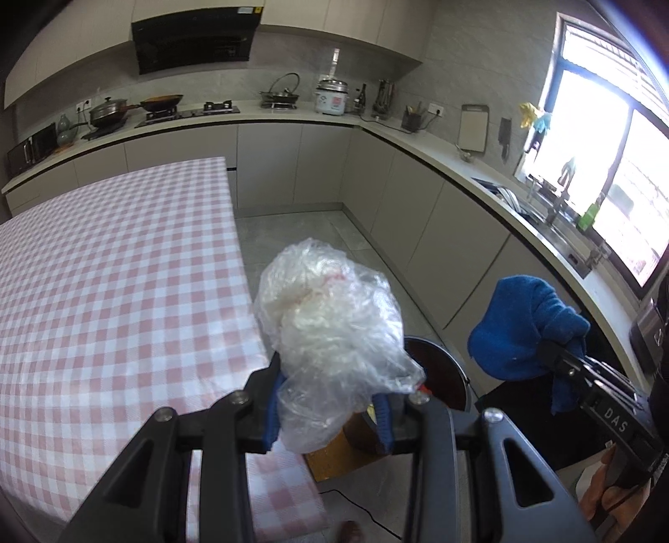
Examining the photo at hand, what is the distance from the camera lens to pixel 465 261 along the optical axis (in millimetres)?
1060

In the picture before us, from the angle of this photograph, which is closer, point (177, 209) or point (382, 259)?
point (177, 209)

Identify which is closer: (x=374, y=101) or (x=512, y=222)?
(x=512, y=222)

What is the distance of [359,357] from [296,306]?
3.1cm

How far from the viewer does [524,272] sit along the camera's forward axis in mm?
772

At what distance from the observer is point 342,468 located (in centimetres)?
47.2

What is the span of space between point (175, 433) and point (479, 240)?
1175 millimetres

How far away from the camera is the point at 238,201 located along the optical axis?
170.2cm

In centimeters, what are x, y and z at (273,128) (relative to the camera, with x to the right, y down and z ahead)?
(-33.5, -100.1, 139.1)

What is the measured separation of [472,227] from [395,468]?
1096 millimetres

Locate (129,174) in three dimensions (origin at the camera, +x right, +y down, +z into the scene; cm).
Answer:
(-47.1, -26.5, 43.4)

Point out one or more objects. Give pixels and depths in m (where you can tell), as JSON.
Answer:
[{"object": "blue cloth", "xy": [523, 330], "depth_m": 0.173}, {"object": "round trash bin", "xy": [443, 372], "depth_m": 0.492}, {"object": "crumpled clear plastic bag", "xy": [330, 330]}, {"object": "pink checked cloth", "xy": [113, 293], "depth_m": 0.221}]

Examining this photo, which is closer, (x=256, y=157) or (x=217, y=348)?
(x=217, y=348)

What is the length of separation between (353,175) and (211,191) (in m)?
1.580

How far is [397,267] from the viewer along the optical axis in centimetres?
157.0

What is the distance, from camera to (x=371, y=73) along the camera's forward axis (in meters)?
1.682

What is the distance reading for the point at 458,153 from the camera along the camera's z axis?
4.629ft

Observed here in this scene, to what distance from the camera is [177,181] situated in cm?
42.0
